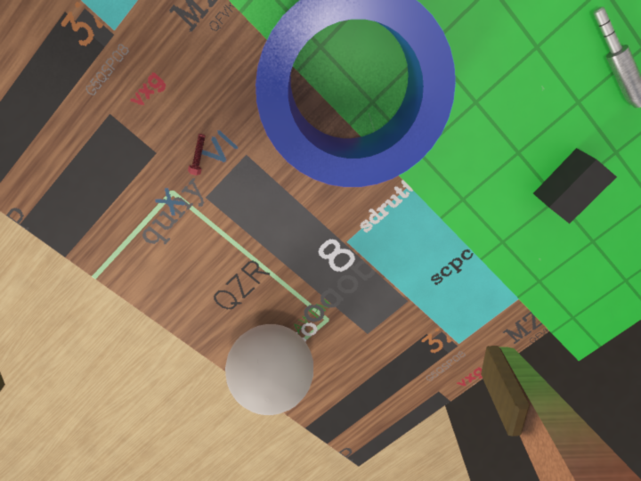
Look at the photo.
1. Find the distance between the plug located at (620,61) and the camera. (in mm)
315 mm
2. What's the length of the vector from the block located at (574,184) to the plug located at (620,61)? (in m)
0.079 m
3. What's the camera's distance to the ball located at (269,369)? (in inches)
13.9 in
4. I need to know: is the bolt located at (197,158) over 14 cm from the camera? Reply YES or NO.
YES
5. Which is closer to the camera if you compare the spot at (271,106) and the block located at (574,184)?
The spot at (271,106)
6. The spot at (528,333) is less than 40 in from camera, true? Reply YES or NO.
YES
